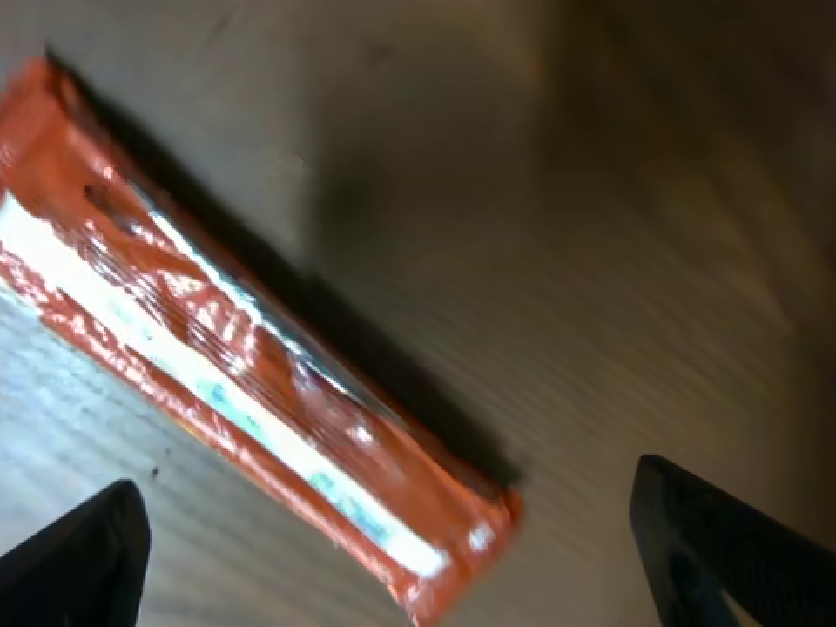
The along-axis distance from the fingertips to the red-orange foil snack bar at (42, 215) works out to 0.045 metres.
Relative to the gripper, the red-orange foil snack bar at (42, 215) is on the left.
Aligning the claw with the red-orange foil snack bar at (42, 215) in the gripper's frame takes 0.070 metres left and 0.040 metres up.
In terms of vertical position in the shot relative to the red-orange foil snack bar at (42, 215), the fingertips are further down.
